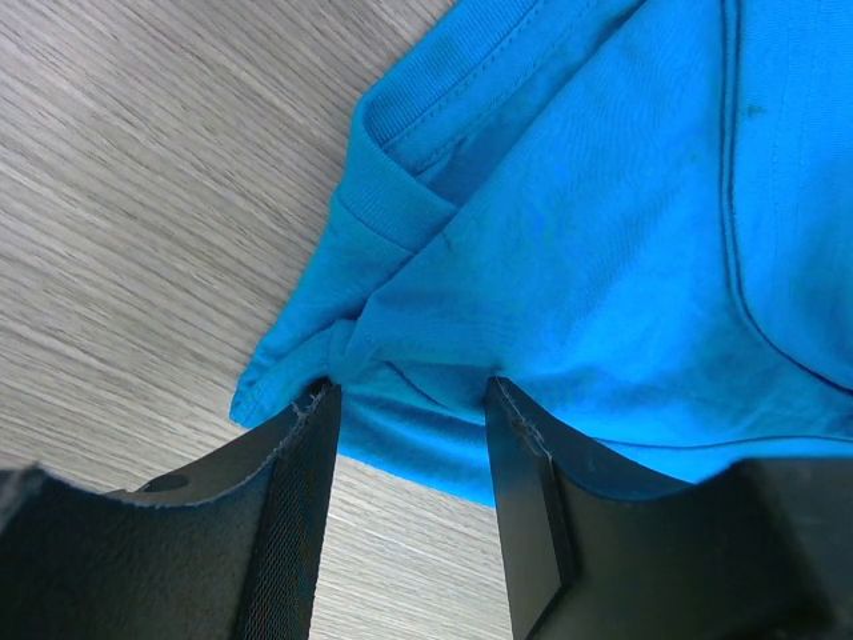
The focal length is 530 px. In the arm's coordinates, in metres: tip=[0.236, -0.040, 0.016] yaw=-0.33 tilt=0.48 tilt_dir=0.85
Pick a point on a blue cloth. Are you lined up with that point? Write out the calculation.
Blue cloth: pixel (593, 196)
Going straight down, the gripper lands at: (416, 387)
Gap right in the picture ≈ 0.048 m
Gap up in the picture ≈ 0.052 m
Picture right, in the arm's axes = (cos(yaw), sin(yaw)) = (cos(-0.33), sin(-0.33)) = (0.946, -0.324)
Picture up, in the arm's axes = (-sin(yaw), cos(yaw)) = (0.324, 0.946)
Move = gap right × picture right + gap up × picture up = 0.048 × (0.946, -0.324) + 0.052 × (0.324, 0.946) = (0.062, 0.034) m
Goal = tip + move = (0.236, -0.040) + (0.062, 0.034) = (0.298, -0.006) m
Distance to move = √(0.062² + 0.034²) = 0.071 m
Lined up (within 0.02 m)? 0.071 ≥ 0.02, so no
